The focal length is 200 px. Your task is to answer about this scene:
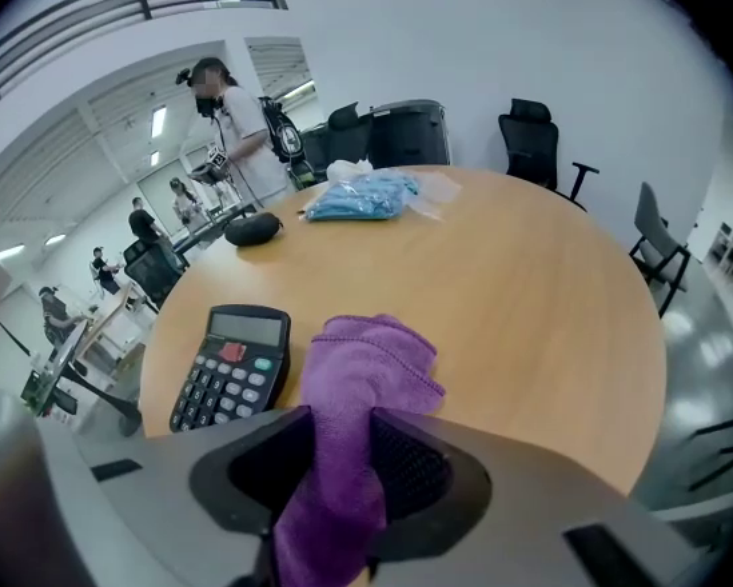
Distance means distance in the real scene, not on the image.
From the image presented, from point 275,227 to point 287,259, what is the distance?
0.12 meters

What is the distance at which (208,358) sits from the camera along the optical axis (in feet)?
0.52

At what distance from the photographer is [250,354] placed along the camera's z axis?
0.16 m

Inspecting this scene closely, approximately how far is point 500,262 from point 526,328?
10.4 centimetres

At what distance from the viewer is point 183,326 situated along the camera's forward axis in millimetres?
249

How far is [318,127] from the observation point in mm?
1448

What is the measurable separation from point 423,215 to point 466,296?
8.17 inches

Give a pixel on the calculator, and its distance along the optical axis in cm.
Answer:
(230, 364), 15.2 cm

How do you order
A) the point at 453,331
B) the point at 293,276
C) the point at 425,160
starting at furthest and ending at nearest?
the point at 425,160
the point at 293,276
the point at 453,331

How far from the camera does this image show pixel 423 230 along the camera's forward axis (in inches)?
12.46

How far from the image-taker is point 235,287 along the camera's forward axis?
294 millimetres

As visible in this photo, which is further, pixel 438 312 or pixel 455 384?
pixel 438 312

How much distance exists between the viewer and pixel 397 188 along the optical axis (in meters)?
0.37

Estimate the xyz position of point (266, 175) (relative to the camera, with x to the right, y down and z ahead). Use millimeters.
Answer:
(-522, -652, 933)

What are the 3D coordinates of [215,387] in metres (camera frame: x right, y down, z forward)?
(-0.134, 0.084, 0.139)

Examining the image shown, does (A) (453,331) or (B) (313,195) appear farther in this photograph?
(B) (313,195)

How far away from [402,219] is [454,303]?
211 millimetres

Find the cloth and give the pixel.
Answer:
(367, 367)

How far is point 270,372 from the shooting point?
0.15 metres
